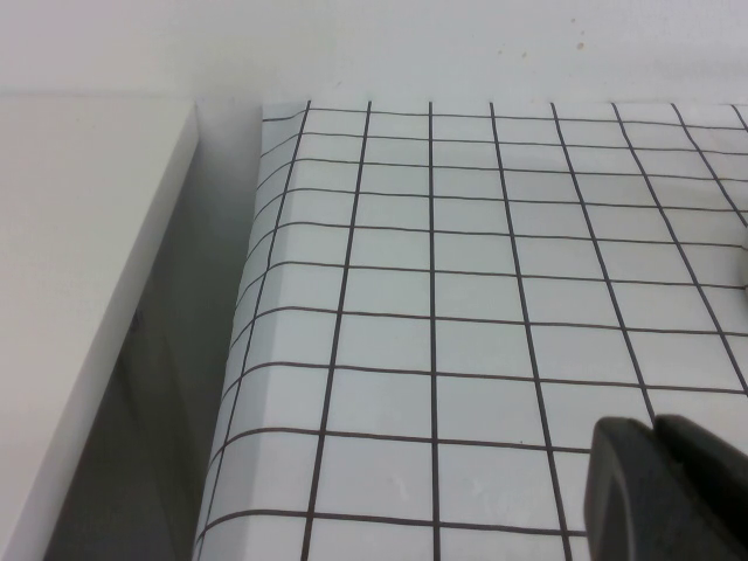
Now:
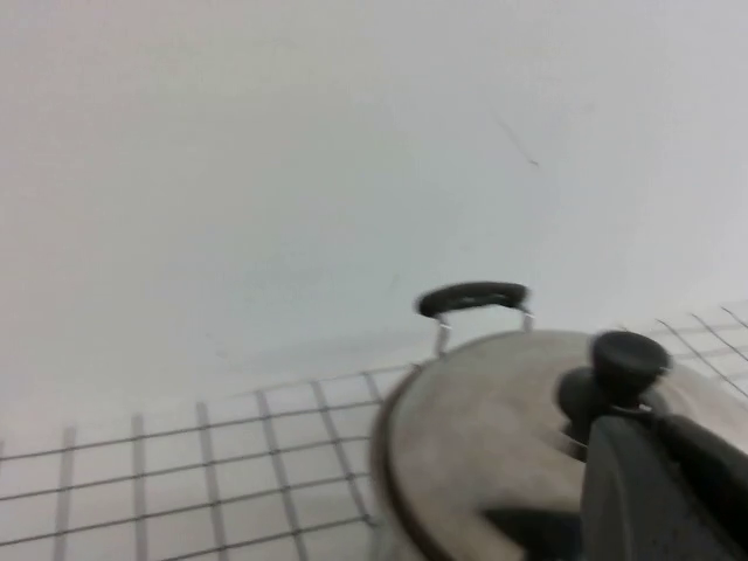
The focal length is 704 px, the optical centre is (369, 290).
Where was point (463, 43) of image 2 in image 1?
out of view
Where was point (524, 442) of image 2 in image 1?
out of view
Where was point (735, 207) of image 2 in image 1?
out of view
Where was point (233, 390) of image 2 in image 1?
[575, 89]
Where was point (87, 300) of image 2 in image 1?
out of view
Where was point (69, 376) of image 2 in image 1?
[428, 35]
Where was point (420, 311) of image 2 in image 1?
out of view
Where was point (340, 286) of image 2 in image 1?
out of view
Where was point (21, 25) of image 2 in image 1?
out of view
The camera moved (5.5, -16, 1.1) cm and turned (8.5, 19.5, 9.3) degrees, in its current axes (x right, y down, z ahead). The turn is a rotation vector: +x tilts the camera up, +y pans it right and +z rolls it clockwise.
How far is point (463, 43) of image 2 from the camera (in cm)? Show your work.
Same point in image 1: out of view, so can't triangulate
Estimated depth ≈ 49.8 cm
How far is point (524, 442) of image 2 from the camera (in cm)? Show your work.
Same point in image 1: out of view, so can't triangulate
Estimated depth ≈ 33.3 cm
